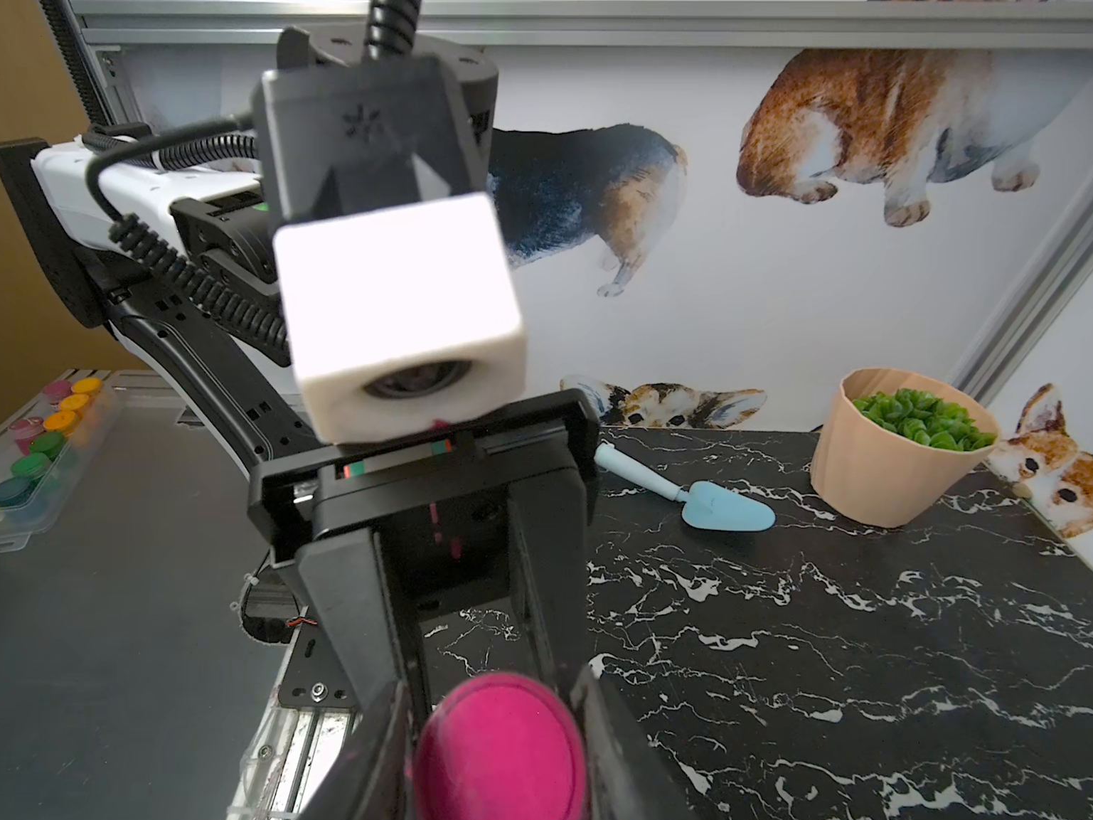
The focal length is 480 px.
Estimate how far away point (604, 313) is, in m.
0.603
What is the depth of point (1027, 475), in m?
0.577
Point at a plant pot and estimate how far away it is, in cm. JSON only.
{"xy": [879, 475], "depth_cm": 47.4}
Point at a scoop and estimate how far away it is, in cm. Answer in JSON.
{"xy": [717, 508], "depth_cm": 52.4}
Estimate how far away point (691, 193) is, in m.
0.515
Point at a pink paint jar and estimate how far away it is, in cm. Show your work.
Pixel: (499, 759)
Endpoints: (412, 763), (585, 763)
Size in pixels = 585 - 412 = 173 px
Physical size: about 2.6 cm
Distance from the camera = focal length * physical size / size in pixels = 480 * 2.6 / 173 = 7.2 cm
